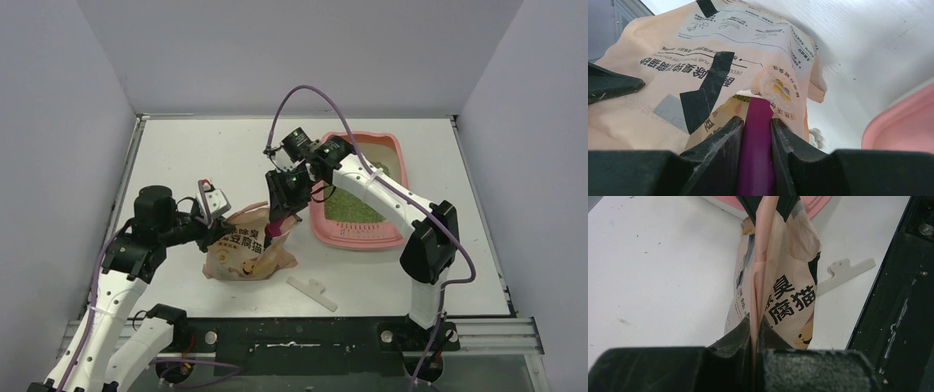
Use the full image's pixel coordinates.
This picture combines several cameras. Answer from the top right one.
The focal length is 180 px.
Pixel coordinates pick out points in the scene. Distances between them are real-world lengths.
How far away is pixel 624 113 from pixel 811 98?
0.866ft

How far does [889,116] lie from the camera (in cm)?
18.2

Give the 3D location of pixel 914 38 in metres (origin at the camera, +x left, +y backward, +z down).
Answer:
(-0.185, -0.209, -0.070)

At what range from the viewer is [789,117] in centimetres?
13.4

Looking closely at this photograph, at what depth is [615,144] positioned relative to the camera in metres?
0.12

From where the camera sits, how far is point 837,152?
34mm

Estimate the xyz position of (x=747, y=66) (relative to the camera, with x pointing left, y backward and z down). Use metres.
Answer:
(0.010, -0.152, -0.027)

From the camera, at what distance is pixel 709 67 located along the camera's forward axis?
0.518 feet

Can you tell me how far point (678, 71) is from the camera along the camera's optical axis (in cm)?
15.8

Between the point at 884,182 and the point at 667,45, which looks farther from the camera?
the point at 667,45

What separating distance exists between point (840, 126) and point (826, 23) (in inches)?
6.87

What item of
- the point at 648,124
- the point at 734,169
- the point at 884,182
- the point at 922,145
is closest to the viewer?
the point at 884,182

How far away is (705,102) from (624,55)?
0.421ft

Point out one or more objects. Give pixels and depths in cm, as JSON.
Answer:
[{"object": "magenta scoop", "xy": [756, 147], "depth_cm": 10.3}, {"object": "litter box", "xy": [902, 122], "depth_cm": 17.1}, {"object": "bag", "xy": [689, 73], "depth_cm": 15.5}]

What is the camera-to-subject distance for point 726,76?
14.9cm

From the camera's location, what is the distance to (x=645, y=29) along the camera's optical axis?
205mm

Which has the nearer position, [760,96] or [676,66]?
[760,96]

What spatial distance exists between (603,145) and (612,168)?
0.11 metres
